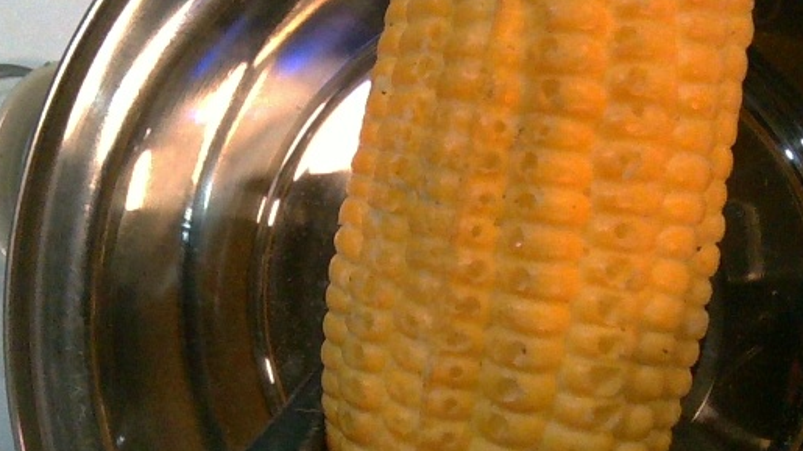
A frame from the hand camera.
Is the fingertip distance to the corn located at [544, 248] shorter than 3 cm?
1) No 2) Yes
1)
